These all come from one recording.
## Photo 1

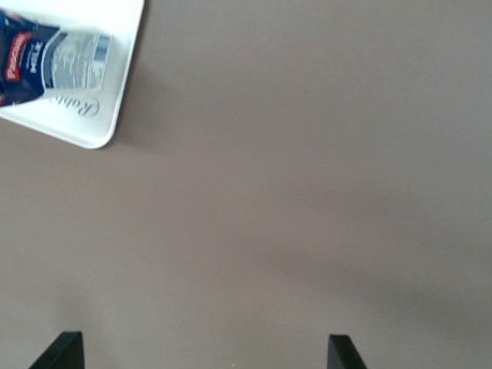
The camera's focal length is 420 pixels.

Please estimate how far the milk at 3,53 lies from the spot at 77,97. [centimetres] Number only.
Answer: 18.2
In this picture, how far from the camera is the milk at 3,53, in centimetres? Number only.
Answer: 33.9
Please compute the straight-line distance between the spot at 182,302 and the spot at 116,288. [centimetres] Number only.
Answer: 10.1
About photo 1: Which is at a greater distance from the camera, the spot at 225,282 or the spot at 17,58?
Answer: spot at 225,282
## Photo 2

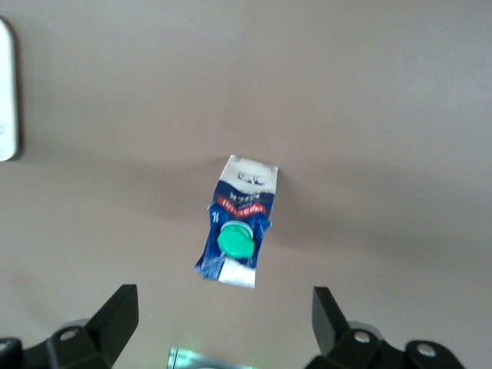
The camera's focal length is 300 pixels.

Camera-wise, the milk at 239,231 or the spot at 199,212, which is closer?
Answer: milk at 239,231
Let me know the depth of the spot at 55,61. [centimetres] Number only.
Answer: 42.8
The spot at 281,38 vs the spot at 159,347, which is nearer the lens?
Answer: spot at 281,38
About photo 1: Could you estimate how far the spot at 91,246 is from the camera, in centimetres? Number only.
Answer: 58.7
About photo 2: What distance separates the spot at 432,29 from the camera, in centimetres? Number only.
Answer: 36.8
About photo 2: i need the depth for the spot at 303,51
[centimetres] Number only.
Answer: 39.1
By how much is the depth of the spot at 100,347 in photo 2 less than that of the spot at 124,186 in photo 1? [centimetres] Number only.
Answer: 44.0
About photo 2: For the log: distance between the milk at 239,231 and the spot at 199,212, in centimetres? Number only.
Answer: 23.3
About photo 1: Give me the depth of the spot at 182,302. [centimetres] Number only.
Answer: 59.4
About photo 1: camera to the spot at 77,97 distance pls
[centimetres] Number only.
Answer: 52.0
